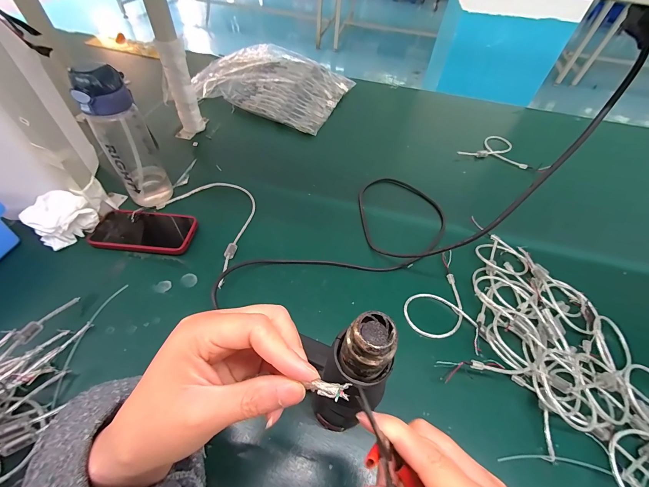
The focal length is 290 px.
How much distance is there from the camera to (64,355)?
1.252 feet

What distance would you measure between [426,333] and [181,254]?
0.42m

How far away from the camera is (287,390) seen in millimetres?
153

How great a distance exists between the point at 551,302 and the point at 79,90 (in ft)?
2.53

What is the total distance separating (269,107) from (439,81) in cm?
120.5

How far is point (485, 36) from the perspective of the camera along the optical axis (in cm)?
138.0

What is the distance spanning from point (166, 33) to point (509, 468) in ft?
2.95

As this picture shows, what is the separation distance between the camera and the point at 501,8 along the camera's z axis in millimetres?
1264

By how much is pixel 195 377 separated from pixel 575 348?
21.22 inches

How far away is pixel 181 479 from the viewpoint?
0.22m

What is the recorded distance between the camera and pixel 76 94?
1.284 feet

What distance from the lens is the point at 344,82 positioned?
0.90 metres

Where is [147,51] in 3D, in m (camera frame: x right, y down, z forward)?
(-0.577, -0.625, 0.942)

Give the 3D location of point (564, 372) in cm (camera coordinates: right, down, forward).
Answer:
(34.2, 18.4, 41.2)

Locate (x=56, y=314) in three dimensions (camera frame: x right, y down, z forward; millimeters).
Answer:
(-367, 98, 396)

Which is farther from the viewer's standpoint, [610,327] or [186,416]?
[610,327]

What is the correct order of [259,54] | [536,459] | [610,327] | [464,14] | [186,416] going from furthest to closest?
[464,14]
[259,54]
[610,327]
[536,459]
[186,416]

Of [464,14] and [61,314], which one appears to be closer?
[61,314]

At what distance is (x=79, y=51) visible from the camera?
106.1cm

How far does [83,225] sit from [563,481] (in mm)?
773

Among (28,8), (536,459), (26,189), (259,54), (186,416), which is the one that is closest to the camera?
(186,416)

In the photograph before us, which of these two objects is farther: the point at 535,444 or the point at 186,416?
the point at 535,444

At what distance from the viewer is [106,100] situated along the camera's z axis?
41.2 centimetres
